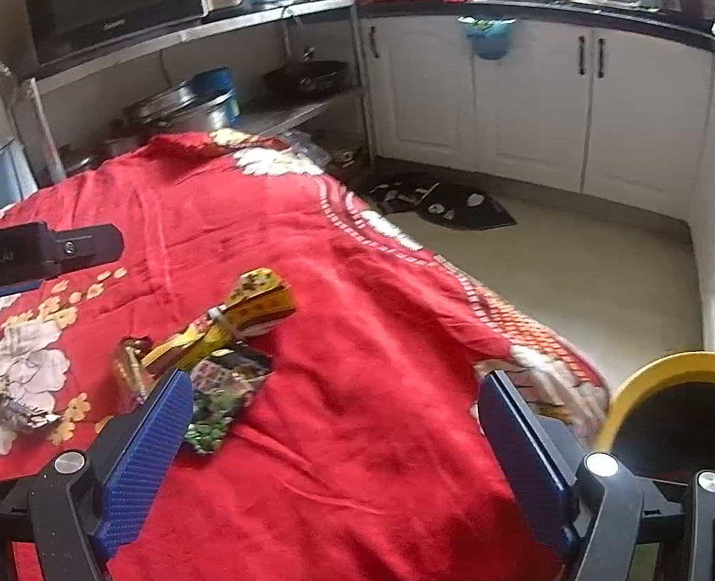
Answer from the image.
ok so pixel (x=632, y=45) and pixel (x=438, y=508), which one is further away from the camera in this shot
Between pixel (x=438, y=508) and pixel (x=632, y=45), the one that lies farther from the camera is pixel (x=632, y=45).
What's the depth of pixel (x=480, y=431) in this frame? A rough figure will do.
Pixel (x=480, y=431) lies at roughly 24 cm from the camera.
which is deeper pixel (x=360, y=485) or pixel (x=163, y=365)
Measured from the camera, the farther of pixel (x=360, y=485) and pixel (x=163, y=365) is pixel (x=163, y=365).
Depth reading at pixel (x=599, y=8)? A rough figure will do.
The scene depth at pixel (x=599, y=8) is 98 cm.
Quick check: how far is pixel (x=360, y=485) from pixel (x=480, y=431)? A rough figure will do.
The actual distance between pixel (x=360, y=485) and pixel (x=480, y=431) is close to 8 cm.
